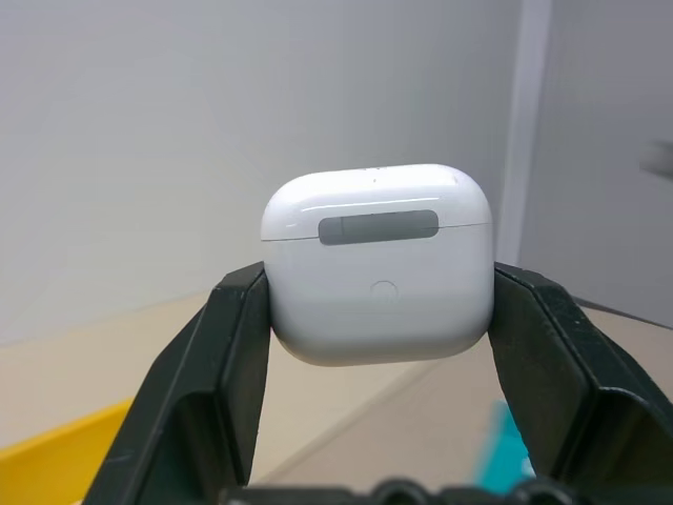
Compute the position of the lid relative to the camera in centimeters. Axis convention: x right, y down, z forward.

(-0.5, -1.1, 8.5)

